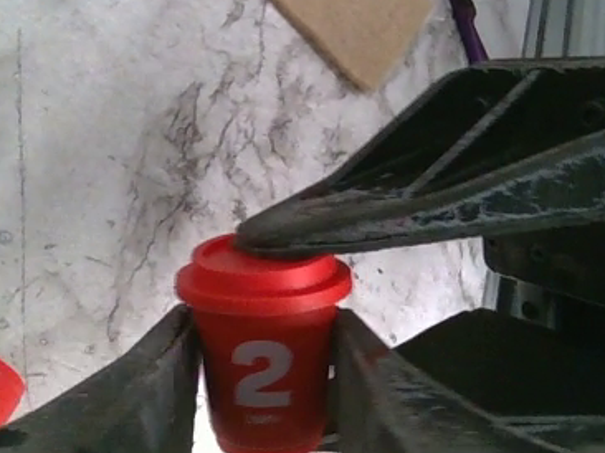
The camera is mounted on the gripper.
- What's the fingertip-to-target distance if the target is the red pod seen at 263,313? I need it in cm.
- about 2.8cm
